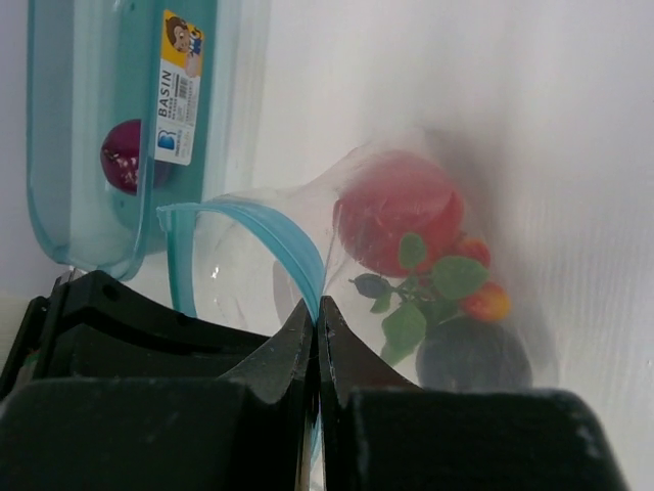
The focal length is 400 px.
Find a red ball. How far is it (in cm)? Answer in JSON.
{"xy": [405, 194], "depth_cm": 27.9}
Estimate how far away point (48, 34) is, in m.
0.455
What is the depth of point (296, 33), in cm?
33.8
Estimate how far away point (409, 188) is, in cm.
27.9
